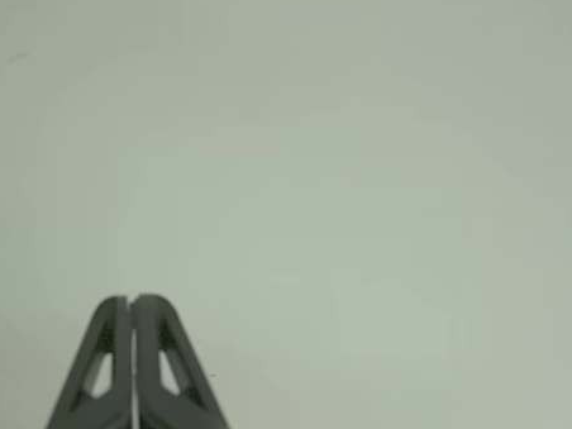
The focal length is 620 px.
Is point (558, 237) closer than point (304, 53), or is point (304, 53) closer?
point (304, 53)

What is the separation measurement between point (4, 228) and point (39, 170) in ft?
0.280

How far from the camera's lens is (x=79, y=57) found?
57.5cm

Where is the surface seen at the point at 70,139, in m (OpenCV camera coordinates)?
(-0.217, -0.079, 0.610)

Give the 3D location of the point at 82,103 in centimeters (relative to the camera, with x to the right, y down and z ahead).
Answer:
(-19.8, -11.2, 59.5)

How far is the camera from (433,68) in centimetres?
65.6

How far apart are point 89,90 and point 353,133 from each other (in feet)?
0.883

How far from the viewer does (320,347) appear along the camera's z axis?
803 millimetres

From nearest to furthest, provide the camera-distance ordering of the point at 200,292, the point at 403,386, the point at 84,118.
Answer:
the point at 84,118
the point at 200,292
the point at 403,386

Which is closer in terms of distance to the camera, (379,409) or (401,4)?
(401,4)

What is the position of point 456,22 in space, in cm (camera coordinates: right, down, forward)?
(14.9, -17.5, 63.9)

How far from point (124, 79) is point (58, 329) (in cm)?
32.5

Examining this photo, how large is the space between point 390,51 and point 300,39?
86 mm

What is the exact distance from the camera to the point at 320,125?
0.661 meters

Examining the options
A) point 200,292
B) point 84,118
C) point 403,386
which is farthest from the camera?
point 403,386

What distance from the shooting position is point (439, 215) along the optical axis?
2.424 ft

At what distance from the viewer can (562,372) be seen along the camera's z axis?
0.879 m

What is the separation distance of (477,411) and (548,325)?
15.3cm

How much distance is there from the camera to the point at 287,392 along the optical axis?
83.1cm

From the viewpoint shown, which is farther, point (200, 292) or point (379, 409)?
point (379, 409)

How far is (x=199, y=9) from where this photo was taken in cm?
58.0

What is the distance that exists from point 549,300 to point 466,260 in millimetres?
124

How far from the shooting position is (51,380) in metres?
0.755
